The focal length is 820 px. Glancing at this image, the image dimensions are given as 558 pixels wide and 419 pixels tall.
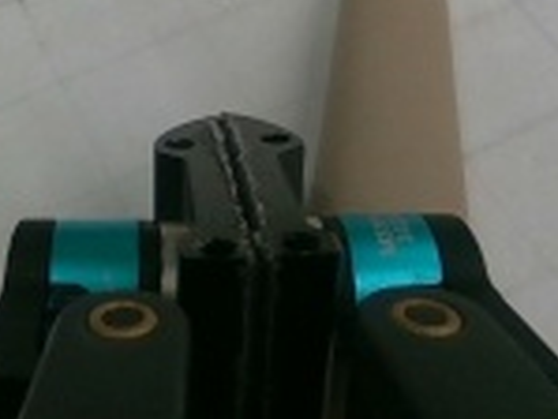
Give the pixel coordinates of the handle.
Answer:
[391,65]

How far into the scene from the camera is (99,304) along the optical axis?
0.223 ft

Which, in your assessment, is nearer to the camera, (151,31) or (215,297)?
(215,297)

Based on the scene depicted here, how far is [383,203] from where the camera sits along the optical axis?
10.3cm

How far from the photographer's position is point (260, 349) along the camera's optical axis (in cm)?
7.7

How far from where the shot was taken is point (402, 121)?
119mm

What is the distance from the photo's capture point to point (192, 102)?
122 millimetres

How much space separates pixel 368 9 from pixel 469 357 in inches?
3.10

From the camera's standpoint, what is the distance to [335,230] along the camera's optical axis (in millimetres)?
79

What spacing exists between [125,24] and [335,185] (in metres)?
0.047

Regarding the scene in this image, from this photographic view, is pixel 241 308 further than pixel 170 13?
No

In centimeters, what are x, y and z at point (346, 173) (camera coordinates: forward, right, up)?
(10.5, 0.8, 0.5)

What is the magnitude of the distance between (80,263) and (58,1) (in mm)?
70

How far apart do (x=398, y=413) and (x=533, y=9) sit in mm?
91

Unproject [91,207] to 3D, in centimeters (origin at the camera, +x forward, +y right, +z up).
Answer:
(11.4, -2.7, 0.0)

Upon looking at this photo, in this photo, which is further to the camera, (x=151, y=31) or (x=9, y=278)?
(x=151, y=31)

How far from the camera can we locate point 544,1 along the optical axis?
13.5 centimetres

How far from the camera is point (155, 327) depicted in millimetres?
65
